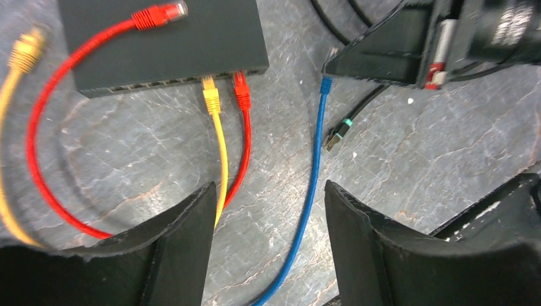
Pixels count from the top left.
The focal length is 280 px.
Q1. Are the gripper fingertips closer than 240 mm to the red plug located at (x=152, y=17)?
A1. yes

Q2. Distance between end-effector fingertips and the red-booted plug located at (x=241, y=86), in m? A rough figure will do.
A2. 0.14

